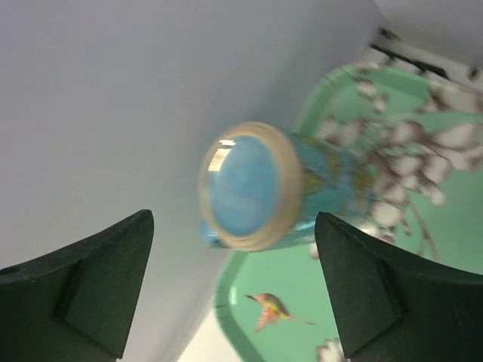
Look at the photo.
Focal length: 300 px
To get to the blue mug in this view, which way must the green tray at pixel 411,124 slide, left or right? left
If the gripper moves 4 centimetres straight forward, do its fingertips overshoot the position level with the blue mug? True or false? true
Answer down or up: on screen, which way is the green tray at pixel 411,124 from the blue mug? up
